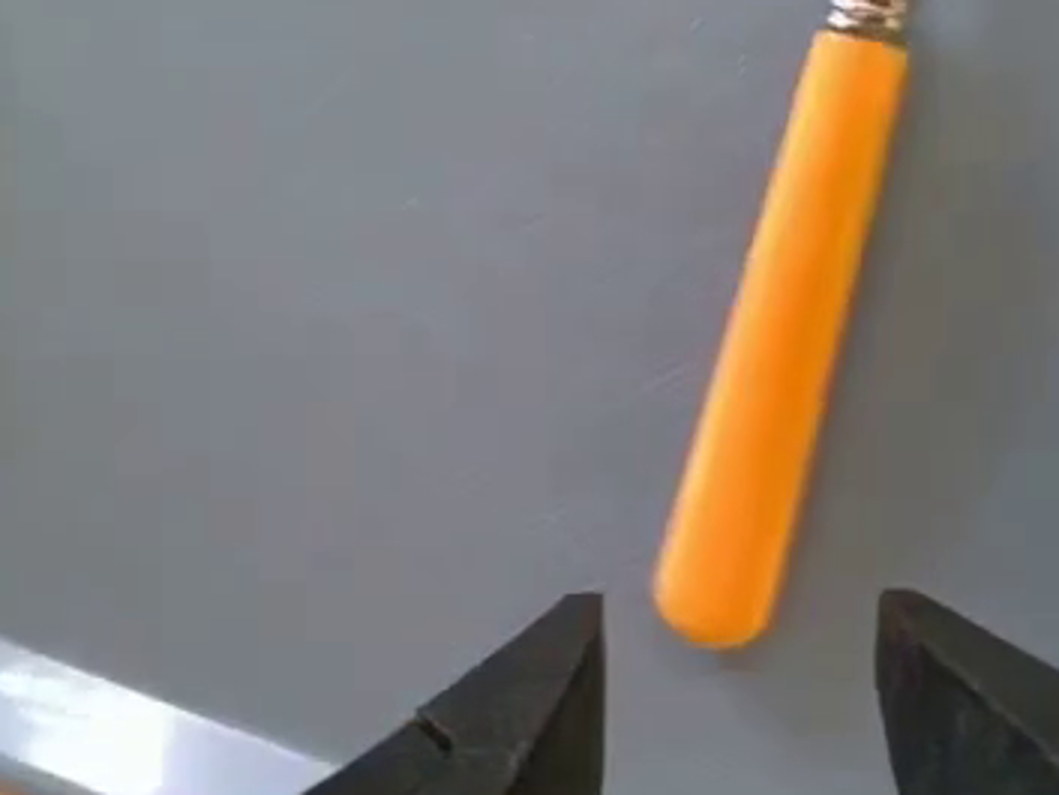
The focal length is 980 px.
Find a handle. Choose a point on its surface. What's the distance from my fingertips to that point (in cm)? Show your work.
Where the fingertips would meet: pixel (754, 629), depth ≈ 10.9 cm
Handle: pixel (745, 478), depth ≈ 15.5 cm
Forward = object depth − fingertip depth = 15.5 − 10.9 = 4.6 cm
Right of the fingertips ≈ 0.3 cm
Down from the fingertips ≈ -1.6 cm
Straight-line distance = √(forward² + right² + down²) = √(4.6² + 0.3² + (-1.6)²) = 4.9 cm
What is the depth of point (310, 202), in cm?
17.4
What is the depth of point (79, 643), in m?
0.220
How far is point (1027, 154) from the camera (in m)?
0.139
